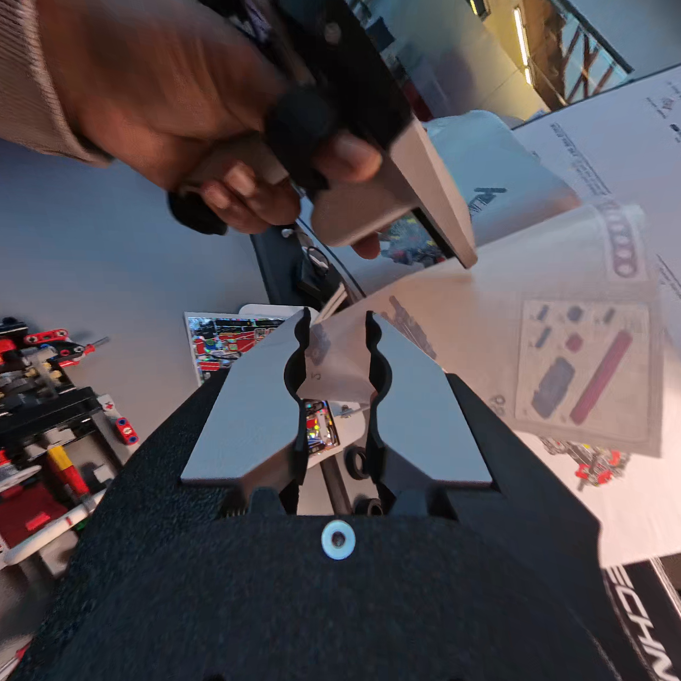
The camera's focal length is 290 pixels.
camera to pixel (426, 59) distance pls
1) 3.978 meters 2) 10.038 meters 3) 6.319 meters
1

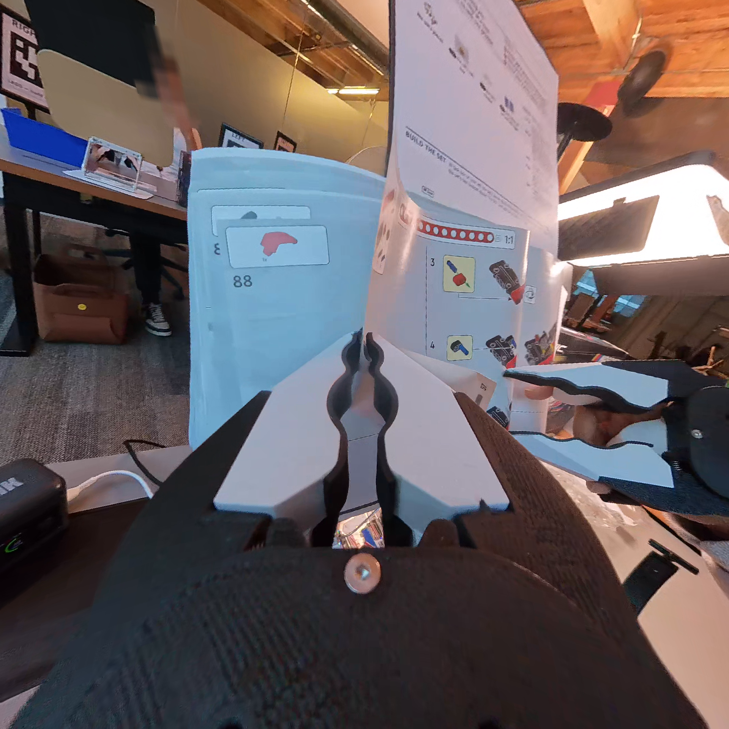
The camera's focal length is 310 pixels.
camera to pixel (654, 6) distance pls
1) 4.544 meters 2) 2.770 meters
2

